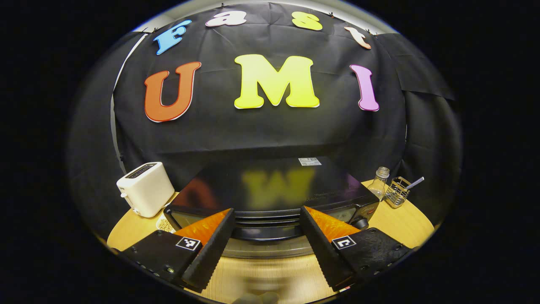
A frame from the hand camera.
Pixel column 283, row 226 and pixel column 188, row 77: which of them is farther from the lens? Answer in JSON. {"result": "pixel column 188, row 77"}
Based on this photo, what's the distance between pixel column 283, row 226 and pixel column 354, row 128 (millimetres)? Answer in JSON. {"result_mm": 564}
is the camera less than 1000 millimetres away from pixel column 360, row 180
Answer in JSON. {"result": true}
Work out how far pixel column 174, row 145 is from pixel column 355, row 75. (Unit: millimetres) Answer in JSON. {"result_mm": 889}
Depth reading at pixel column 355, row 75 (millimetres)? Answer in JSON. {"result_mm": 440}
